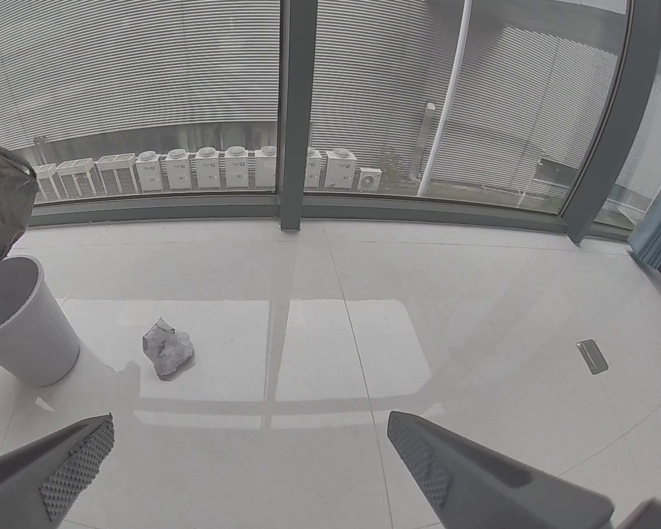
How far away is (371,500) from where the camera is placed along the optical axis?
1.411ft

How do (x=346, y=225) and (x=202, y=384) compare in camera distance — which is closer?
(x=202, y=384)

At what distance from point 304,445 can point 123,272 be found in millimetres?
666

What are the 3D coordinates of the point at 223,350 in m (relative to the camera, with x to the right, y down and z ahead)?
(-0.227, 0.190, 0.587)

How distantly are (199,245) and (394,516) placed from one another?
2.729ft

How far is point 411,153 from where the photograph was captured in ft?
3.395

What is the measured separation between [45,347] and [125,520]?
351 millimetres

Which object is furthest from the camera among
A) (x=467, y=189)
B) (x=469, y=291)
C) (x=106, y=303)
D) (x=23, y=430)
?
(x=467, y=189)

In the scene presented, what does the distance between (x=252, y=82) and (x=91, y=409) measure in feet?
3.139

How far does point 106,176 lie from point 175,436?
36.01 inches

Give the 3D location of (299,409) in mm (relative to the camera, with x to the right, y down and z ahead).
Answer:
(-50, 281, 530)

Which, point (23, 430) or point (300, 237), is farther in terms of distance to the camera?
point (300, 237)

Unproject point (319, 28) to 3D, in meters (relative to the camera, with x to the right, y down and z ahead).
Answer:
(0.008, -0.664, 0.708)

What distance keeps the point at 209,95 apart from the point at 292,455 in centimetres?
96.1

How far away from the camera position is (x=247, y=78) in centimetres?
76.6

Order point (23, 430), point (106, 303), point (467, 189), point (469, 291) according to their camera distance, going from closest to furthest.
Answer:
point (23, 430) → point (106, 303) → point (469, 291) → point (467, 189)

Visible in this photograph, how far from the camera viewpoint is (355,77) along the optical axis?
32.53 inches

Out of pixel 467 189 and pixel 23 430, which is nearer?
pixel 23 430

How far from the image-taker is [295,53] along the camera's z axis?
0.614 meters

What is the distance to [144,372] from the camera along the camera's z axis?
50.4 centimetres

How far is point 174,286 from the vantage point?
2.272ft

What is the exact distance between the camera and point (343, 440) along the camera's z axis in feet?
1.646

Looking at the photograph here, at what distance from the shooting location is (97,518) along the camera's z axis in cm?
27.7
